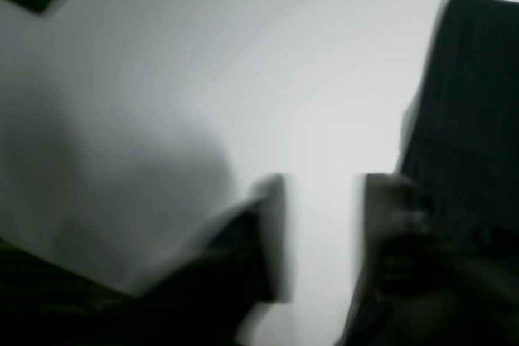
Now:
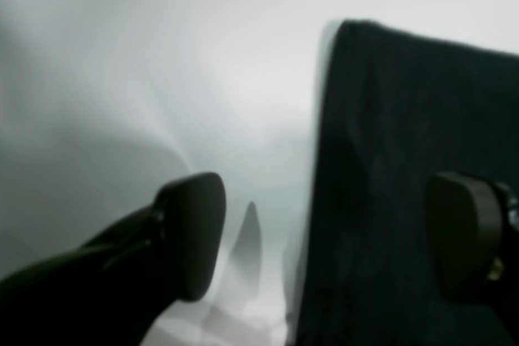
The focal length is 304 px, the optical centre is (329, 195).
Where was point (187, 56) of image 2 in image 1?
[360, 8]
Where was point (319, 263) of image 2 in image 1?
[425, 120]
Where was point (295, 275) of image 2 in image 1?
[409, 125]
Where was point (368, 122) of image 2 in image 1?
[467, 46]
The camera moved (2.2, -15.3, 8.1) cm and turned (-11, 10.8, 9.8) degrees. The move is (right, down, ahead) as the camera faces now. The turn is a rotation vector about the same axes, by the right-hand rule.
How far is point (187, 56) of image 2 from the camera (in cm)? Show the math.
Same point in image 1: (360, 8)
Lens distortion: small
With the camera's turn undone = (360, 8) rotated by (11, -10.8, -9.8) degrees = (260, -85)
Parallax in y = -85 - 56 = -141 px
Pixels from centre = -85 - 195 = -280 px
Depth = (focal length * move down - pixels from centre * move ahead) / parallax = (304 * (-15.3) - (-280) * 8.1) / (-141) = (-4651.2 - (-2268)) / (-141) = -2383.2 / (-141) = 16.9 cm
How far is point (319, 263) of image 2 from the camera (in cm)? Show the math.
Same point in image 1: (425, 120)
Lens distortion: small
With the camera's turn undone = (425, 120) rotated by (11, -10.8, -9.8) degrees = (350, 47)
Parallax in y = 47 - 263 = -216 px
Pixels from centre = 47 - 195 = -148 px
Depth = (focal length * move down - pixels from centre * move ahead) / parallax = (304 * (-15.3) - (-148) * 8.1) / (-216) = (-4651.2 - (-1198.8)) / (-216) = -3452.4 / (-216) = 16.0 cm
